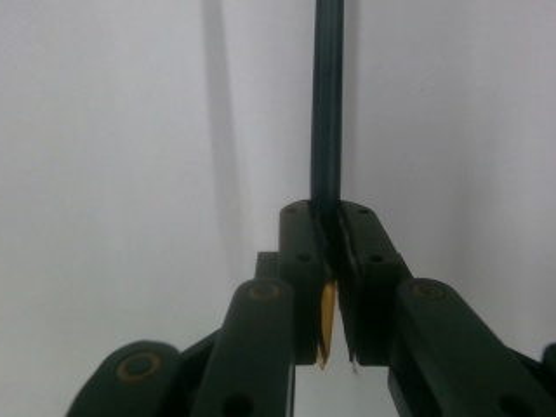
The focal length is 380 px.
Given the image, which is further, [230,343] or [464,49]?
[464,49]

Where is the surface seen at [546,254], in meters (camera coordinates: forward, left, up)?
(0.158, -0.116, -0.020)

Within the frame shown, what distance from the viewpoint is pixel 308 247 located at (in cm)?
7.9

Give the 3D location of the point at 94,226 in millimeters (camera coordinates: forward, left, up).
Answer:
(153, 74, -7)

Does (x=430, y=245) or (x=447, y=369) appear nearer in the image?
(x=447, y=369)

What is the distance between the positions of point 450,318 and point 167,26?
0.450ft

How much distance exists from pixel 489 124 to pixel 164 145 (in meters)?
0.131

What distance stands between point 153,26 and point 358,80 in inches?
3.16

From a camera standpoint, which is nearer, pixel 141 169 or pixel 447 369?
pixel 447 369

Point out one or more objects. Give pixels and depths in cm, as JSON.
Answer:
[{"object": "pencil", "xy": [325, 105], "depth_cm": 8.7}]

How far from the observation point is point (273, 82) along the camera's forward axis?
0.145 meters

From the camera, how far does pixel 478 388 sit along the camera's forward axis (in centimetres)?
4.8

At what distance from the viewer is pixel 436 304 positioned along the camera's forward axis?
0.066 metres

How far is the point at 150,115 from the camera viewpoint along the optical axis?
0.147 meters

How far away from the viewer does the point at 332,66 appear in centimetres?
8.6

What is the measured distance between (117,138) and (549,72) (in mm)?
174

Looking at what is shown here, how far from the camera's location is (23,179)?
0.493 ft

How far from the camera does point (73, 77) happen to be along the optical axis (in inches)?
5.68
